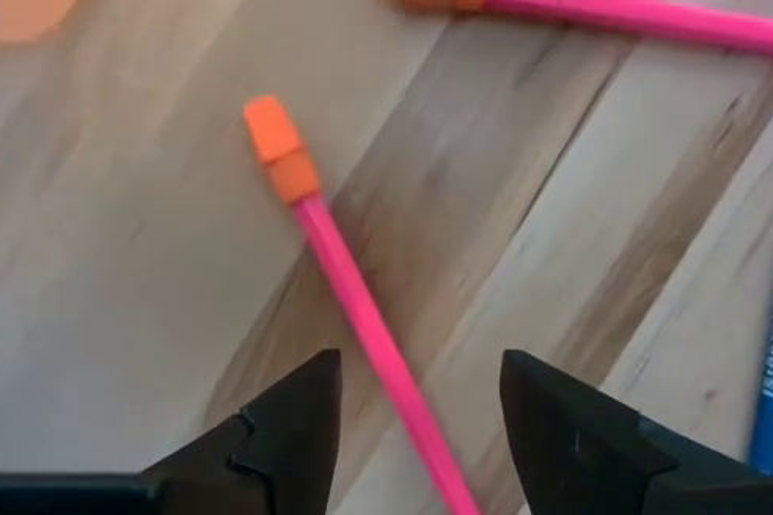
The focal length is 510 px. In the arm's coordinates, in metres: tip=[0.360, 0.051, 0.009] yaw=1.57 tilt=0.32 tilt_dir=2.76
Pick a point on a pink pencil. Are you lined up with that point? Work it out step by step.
Pink pencil: at (348, 299)
Going straight down, the gripper lands at: (413, 357)
Gap right in the image ≈ -0.017 m
Gap up in the image ≈ 0.016 m
Image right, in the arm's axes = (cos(yaw), sin(yaw)) = (cos(1.57), sin(1.57)) = (0.001, 1.000)
Image up, in the arm's axes = (-sin(yaw), cos(yaw)) = (-1.000, 0.001)
Move = gap right × image right + gap up × image up = -0.017 × (0.001, 1.000) + 0.016 × (-1.000, 0.001) = (-0.016, -0.017) m
Goal = tip + move = (0.360, 0.051) + (-0.016, -0.017) = (0.344, 0.034) m
Length of the move = √((-0.016)² + (-0.017)²) = 0.023 m
Lined up (within 0.02 m)? 0.023 ≥ 0.02, so no
